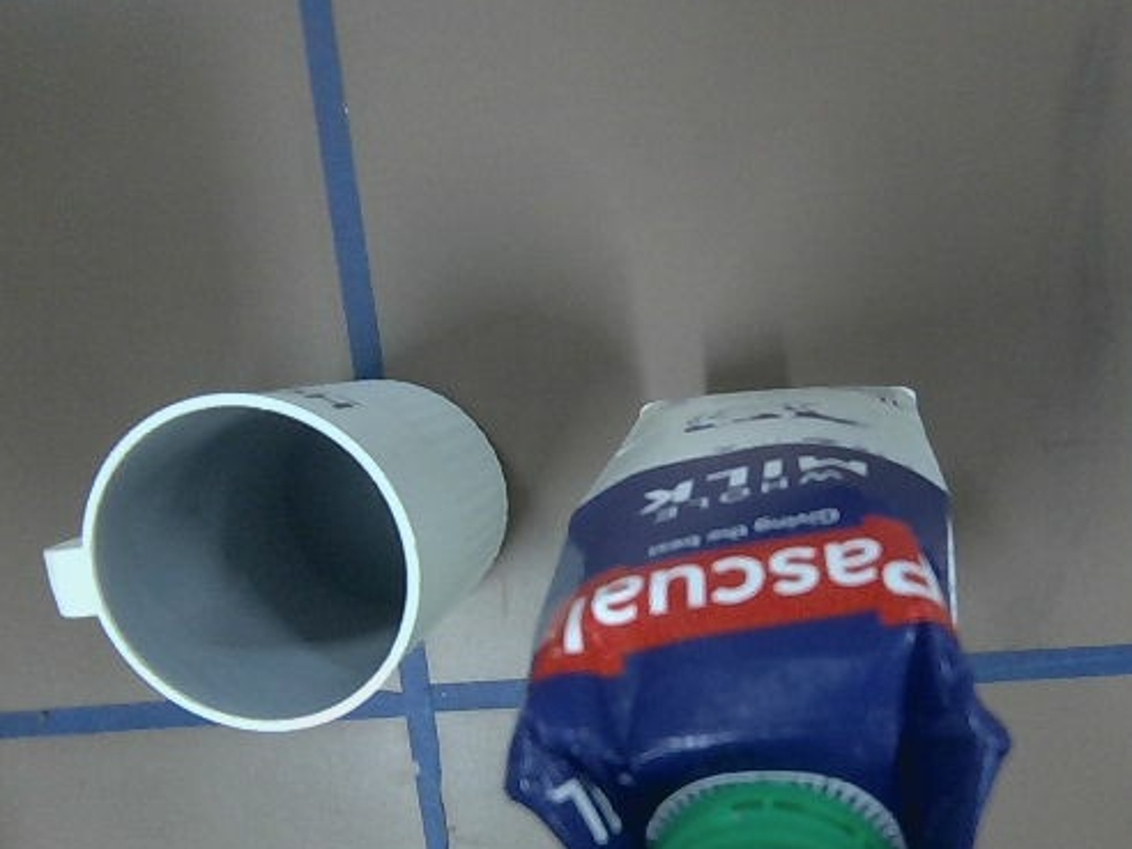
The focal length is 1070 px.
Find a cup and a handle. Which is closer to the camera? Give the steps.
Cup: at (279, 539), depth ≈ 33.7 cm
Handle: at (70, 569), depth ≈ 26.7 cm
Depths: 26.7 < 33.7
Answer: handle
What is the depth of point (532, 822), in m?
0.36
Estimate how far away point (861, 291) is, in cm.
31.2
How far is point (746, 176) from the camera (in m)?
0.31
